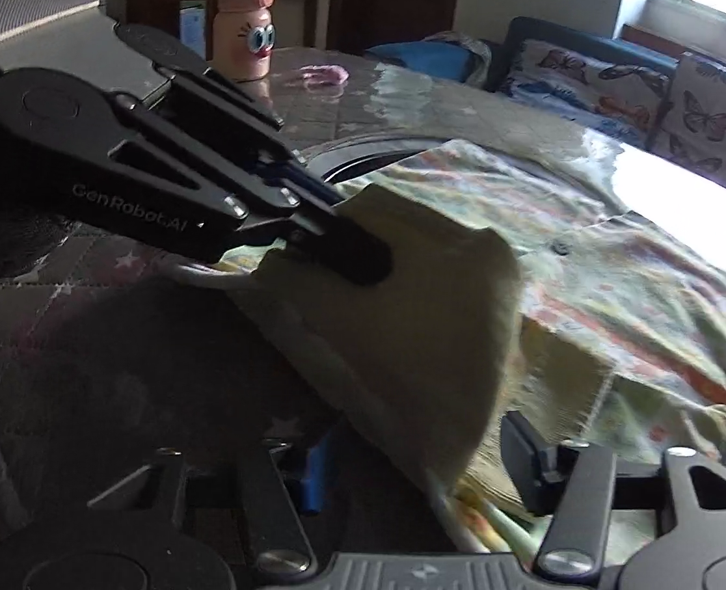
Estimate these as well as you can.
> Estimate how far from the lens the spot at pixel (522, 97) is. [inches] Leave out the unit.
61.4
> depth from camera for the spot at pixel (16, 321)
[inches] Leave out the unit.
9.2
> Compute the norm of the vector from the spot at pixel (522, 97) to the spot at pixel (47, 123). [inches] Leave out the unit.
67.9
> how far is it the spot at pixel (188, 153) to the spot at pixel (497, 318)
[inches] Leave out the unit.
4.2
> How far is the spot at pixel (47, 123) from where the picture was taken in inches? Leave out the unit.
4.1
